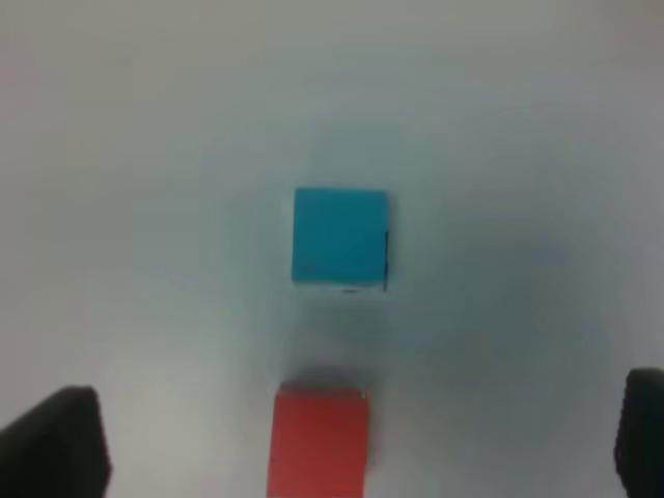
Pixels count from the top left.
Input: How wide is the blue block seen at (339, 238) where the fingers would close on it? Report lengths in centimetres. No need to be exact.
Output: 4 centimetres
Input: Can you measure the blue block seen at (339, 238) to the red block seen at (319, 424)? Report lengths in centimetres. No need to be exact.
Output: 8 centimetres
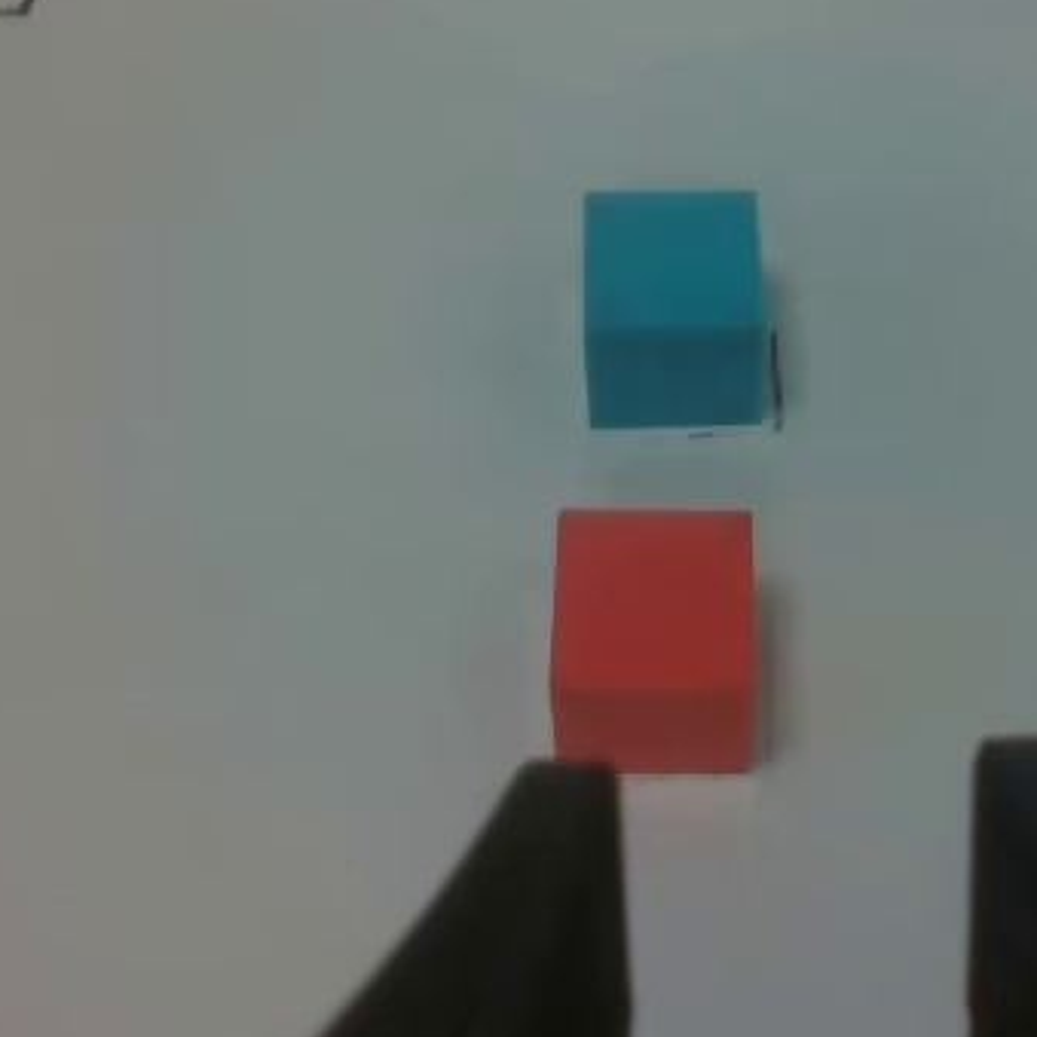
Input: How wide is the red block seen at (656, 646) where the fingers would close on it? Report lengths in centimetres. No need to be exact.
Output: 4 centimetres
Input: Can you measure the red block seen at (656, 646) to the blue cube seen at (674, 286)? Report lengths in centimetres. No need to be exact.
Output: 9 centimetres
